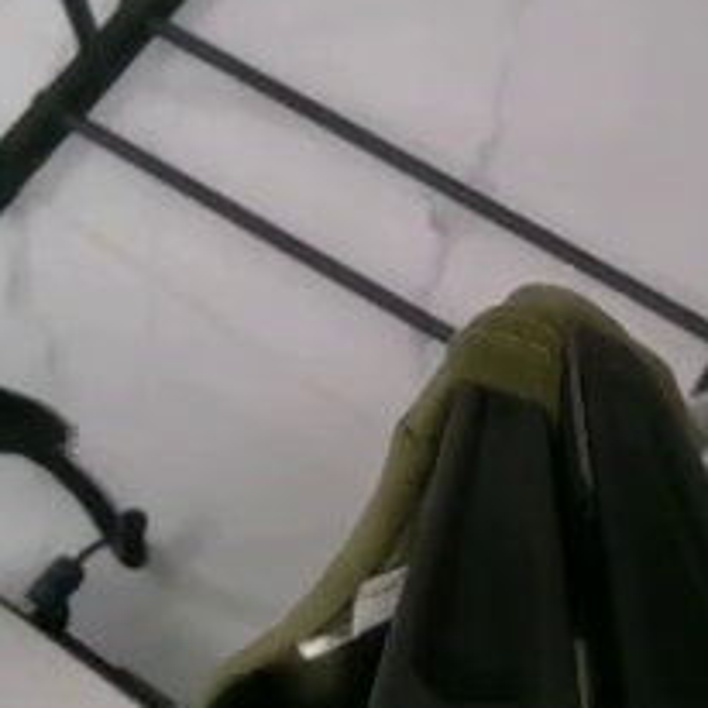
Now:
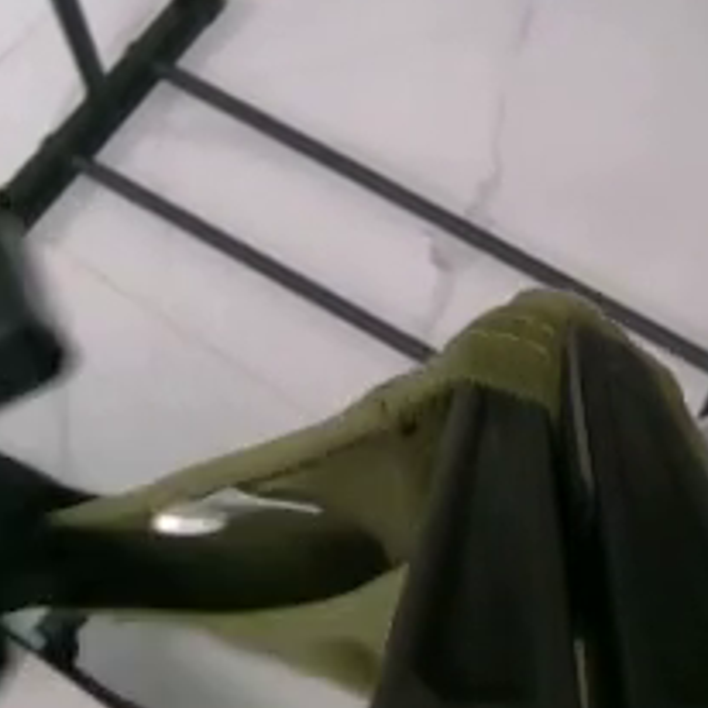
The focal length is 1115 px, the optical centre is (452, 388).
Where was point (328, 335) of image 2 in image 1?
[324, 300]
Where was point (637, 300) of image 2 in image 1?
[636, 268]
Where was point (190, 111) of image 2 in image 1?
[185, 69]
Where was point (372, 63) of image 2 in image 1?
[371, 22]
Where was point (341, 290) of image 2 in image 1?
[338, 254]
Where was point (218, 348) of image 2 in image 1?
[212, 311]
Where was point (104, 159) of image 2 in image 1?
[98, 117]
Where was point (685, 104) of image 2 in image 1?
[689, 69]
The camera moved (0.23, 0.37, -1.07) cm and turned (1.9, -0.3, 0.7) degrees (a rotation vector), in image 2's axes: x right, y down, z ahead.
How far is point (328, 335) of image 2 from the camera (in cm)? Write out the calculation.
In image 1: (324, 300)
Lens distortion: small
Without the rotation = (324, 300) rotated by (-1.9, 0.3, -0.7) degrees = (329, 339)
Disparity in y = 339 - 335 = 4 px, too small to triangulate
Depth ≈ 112.7 cm
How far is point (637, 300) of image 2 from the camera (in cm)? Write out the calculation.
In image 1: (636, 268)
Lens distortion: small
Without the rotation = (636, 268) rotated by (-1.9, 0.3, -0.7) degrees = (640, 303)
Disparity in x = 640 - 637 = 3 px, too small to triangulate
Depth ≈ 116.6 cm
